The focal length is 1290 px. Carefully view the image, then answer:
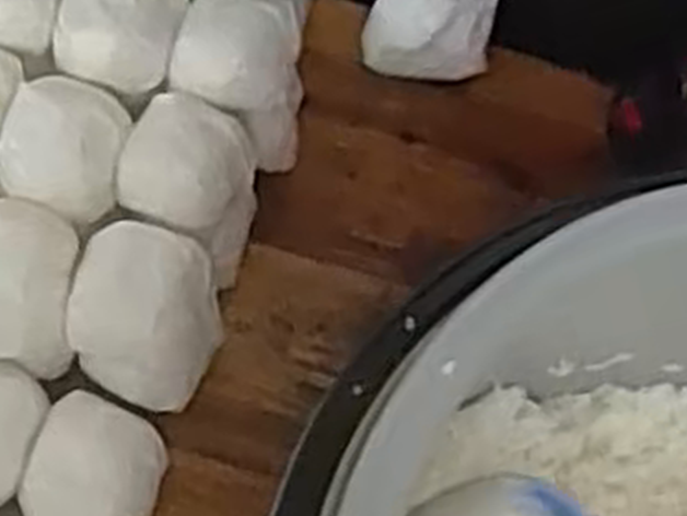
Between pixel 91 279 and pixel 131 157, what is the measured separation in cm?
8.2

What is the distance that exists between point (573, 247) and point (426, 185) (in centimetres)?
37.3

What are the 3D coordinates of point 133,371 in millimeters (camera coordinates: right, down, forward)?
(-117, 63, 715)

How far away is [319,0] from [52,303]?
28.7 cm

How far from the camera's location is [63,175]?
0.730 metres

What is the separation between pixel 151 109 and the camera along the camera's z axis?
74.5 cm

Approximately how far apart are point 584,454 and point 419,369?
0.214 m

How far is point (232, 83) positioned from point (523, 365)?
25.0 cm

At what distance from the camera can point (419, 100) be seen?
85.0cm

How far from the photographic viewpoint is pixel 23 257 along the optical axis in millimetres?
688

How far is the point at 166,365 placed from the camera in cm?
71.1

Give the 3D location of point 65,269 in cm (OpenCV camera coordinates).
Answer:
(-15.5, 0.6, 71.2)

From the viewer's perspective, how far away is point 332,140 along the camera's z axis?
2.775ft

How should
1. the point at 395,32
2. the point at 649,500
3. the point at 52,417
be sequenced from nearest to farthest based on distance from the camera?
1. the point at 649,500
2. the point at 52,417
3. the point at 395,32

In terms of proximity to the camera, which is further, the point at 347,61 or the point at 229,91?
the point at 347,61

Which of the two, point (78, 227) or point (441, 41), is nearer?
point (78, 227)

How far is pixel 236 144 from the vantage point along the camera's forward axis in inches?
29.94

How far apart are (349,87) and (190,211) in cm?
16.9

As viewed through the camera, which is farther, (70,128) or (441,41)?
(441,41)

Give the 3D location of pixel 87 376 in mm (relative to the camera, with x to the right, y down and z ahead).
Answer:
(-151, 70, 752)

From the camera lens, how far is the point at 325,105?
0.845 m

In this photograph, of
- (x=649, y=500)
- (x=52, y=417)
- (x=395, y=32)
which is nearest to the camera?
(x=649, y=500)

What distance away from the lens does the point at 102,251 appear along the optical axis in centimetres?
70.8
